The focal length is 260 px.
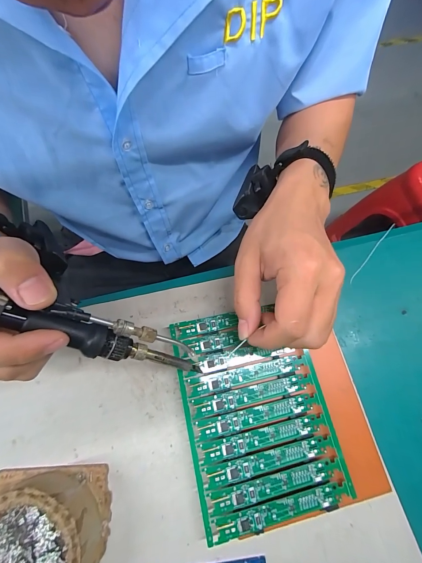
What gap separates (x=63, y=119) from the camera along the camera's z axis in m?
0.230

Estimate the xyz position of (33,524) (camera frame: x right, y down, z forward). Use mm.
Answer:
(-135, 185, 200)

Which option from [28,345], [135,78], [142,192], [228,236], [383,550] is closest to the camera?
[28,345]

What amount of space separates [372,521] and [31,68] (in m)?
0.435

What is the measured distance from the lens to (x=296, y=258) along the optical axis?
0.573 feet

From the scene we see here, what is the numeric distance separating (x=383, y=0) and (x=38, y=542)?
52.6 centimetres

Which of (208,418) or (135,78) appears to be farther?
(208,418)

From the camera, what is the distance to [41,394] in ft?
0.768

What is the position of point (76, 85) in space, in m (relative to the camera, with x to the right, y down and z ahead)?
(-0.106, -0.154, 0.207)

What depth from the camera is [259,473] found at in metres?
0.210

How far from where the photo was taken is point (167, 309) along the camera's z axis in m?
0.263

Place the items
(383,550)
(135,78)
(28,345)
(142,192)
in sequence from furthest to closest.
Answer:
(142,192), (383,550), (135,78), (28,345)

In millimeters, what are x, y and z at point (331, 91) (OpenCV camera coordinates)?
(130, -204, 283)

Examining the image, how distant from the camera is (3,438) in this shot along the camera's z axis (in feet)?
0.732

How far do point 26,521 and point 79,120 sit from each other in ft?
1.080

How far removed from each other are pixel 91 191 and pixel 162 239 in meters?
0.123

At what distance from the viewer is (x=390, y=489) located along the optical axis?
21.9 cm

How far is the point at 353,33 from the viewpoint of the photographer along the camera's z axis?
0.248 meters

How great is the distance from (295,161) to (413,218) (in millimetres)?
607

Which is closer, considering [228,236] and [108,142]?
[108,142]

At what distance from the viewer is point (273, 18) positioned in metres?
0.203

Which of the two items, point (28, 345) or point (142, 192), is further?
point (142, 192)

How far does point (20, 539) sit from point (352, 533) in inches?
10.06
